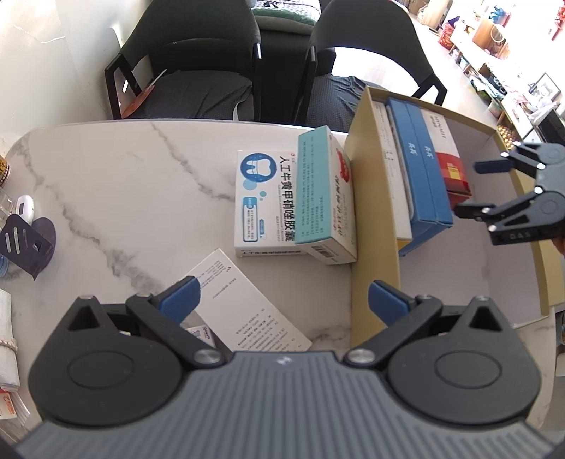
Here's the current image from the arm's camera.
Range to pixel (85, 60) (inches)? 19.9 inches
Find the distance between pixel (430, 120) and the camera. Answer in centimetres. 29.4 centimetres
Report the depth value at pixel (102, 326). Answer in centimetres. 6.6 centimetres
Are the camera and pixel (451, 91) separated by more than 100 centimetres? Yes
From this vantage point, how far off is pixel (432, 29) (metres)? 2.771 metres
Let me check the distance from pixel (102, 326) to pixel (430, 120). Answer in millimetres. 380 millimetres
